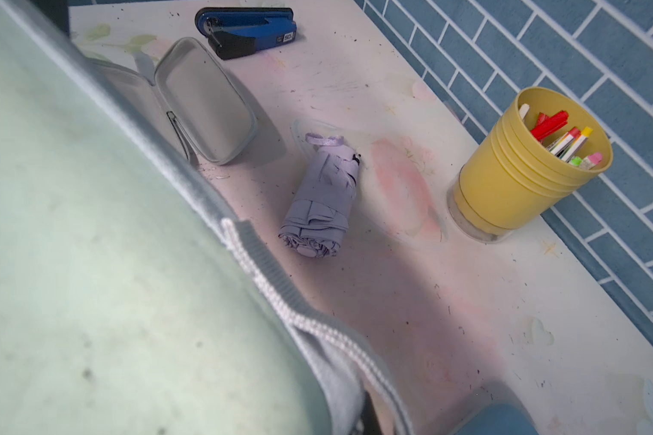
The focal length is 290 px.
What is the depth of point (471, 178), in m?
0.372
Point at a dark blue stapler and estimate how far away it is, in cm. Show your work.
Position in the image: (239, 31)
Opposite edges: (201, 33), (295, 33)
Apparent size = 295 − 201 = 94 px
Actual size ≈ 15.2 cm
Depth = focal length × actual size ÷ apparent size = 290 × 15.2 ÷ 94 = 46.9 cm
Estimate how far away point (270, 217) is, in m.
0.361
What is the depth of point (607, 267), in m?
0.443
